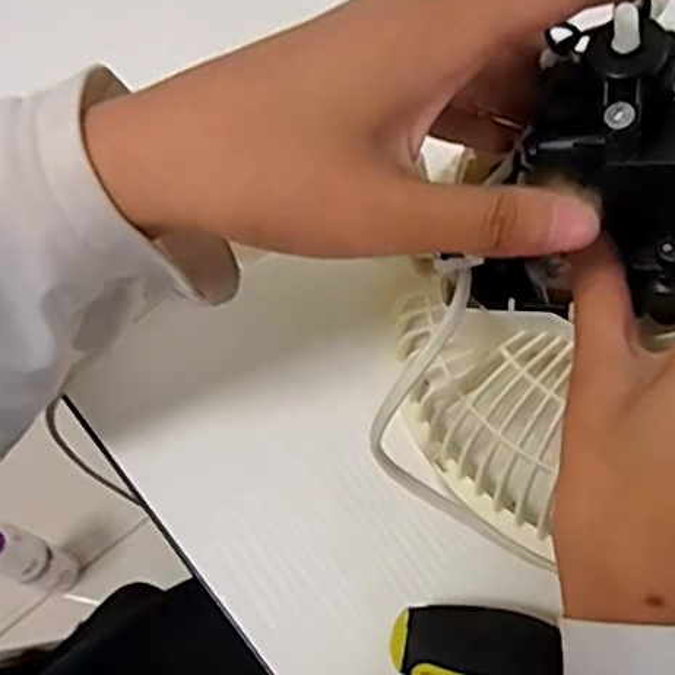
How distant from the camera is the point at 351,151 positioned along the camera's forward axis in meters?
0.20

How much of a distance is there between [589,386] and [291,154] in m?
0.10

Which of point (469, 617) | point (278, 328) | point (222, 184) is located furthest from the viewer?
point (278, 328)

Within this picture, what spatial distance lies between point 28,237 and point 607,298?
0.15m

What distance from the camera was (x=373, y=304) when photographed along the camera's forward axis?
0.34 meters

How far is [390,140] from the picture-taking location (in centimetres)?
20.2

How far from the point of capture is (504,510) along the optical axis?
287 millimetres

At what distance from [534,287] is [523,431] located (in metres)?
0.05

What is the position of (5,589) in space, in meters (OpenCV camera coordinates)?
(-0.364, 0.278, 0.920)

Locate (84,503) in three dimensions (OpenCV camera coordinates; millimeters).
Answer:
(-320, 211, 1059)

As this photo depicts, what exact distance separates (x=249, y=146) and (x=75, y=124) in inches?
1.74

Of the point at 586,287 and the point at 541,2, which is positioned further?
the point at 586,287

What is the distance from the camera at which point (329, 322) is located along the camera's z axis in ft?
1.13

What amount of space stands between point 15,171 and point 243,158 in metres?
0.06

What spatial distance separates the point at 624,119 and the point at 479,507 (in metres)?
0.15

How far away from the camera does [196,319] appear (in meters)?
0.34

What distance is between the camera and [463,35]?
19.5 cm

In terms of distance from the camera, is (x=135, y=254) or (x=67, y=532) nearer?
(x=135, y=254)

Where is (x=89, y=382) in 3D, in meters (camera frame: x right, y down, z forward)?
(-0.099, 0.018, 0.338)

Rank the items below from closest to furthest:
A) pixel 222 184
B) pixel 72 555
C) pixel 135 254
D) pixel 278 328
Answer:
pixel 222 184, pixel 135 254, pixel 278 328, pixel 72 555

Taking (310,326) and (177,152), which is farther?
(310,326)

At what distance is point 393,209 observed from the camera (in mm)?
198

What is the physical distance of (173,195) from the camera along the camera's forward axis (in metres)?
0.20
